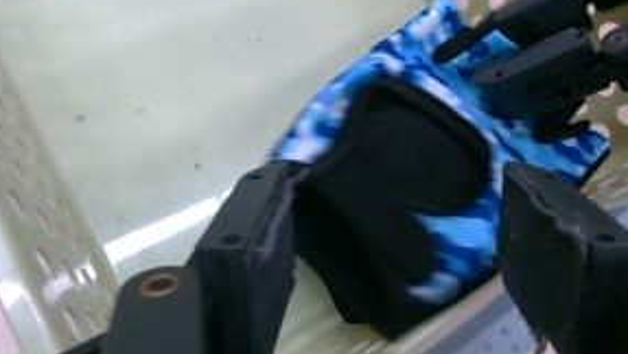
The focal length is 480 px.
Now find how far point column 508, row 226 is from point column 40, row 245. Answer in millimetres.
106 millimetres
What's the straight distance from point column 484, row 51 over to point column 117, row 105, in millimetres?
147 millimetres
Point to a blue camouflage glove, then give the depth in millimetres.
column 517, row 143, 168 millimetres
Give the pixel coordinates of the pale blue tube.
no pale blue tube in view
